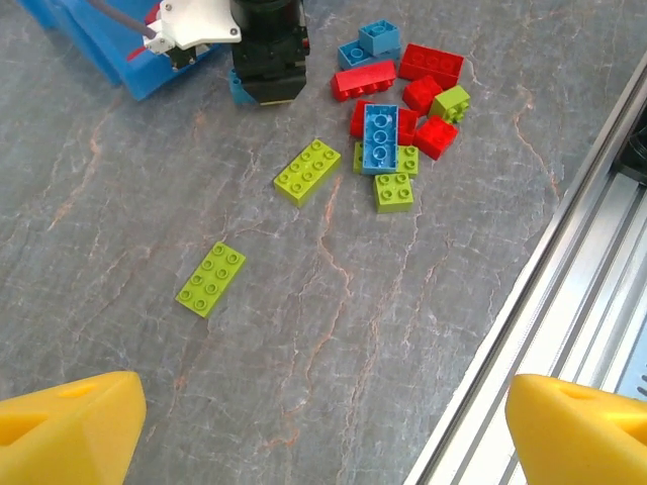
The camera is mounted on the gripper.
To stack the green brick at <214, 275> on top of the yellow-green brick at <450, 105>, which way across the picture must the green brick at <214, 275> be moved, left or right? -> right
Explaining to a person looking back at the camera: is the light blue brick at <380, 116> on their right or left relative to the green brick at <214, 275>? -> left
If a tag for the gripper must sit beside it facing away from the light blue brick at <380, 116>, should it go on the gripper's right or left side? -> left
